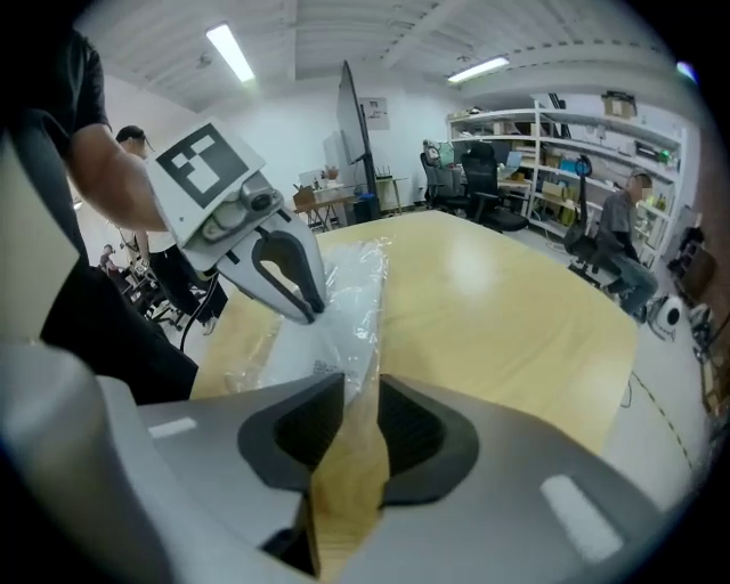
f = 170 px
[INFO] depth at the spot at (249, 358): 16.7 cm
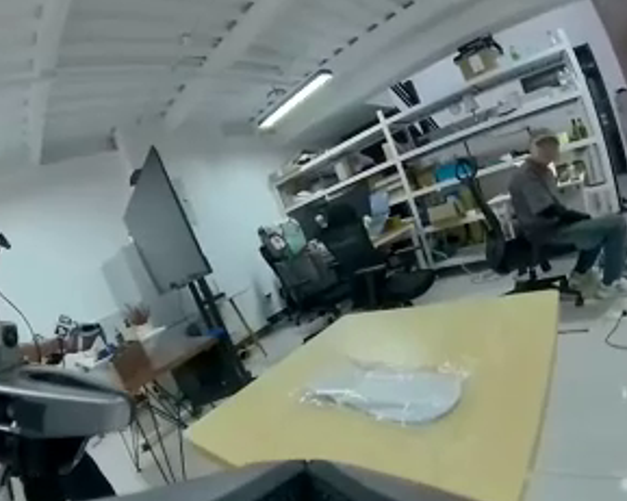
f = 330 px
[INFO] depth at the spot at (44, 207): 258.3 cm
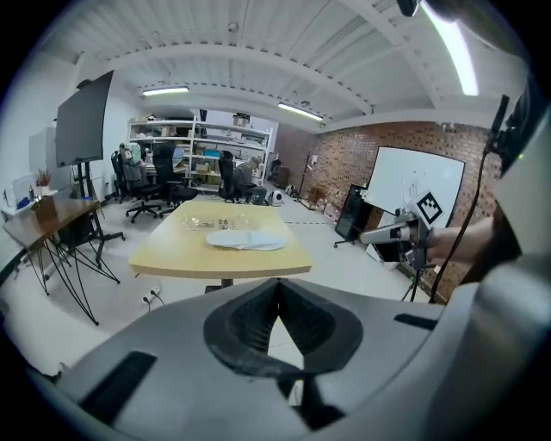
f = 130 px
[INFO] depth at the spot at (199, 143): 299.4 cm
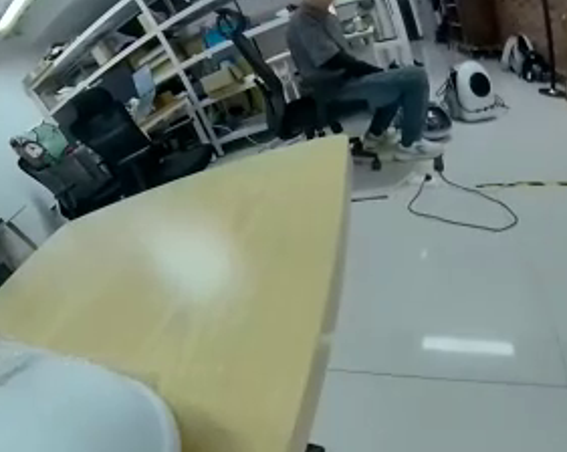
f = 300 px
[INFO] depth at the spot at (247, 144): 328.9 cm
